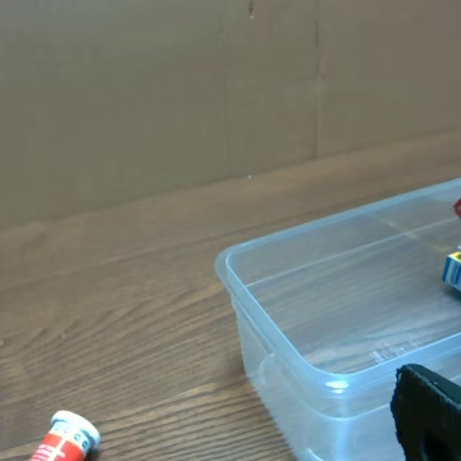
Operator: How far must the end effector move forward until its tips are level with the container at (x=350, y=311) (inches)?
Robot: 9 in
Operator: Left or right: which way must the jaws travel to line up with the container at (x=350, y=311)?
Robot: Right
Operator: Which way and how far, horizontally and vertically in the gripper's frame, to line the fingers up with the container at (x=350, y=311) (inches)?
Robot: 5 in right and 6 in down
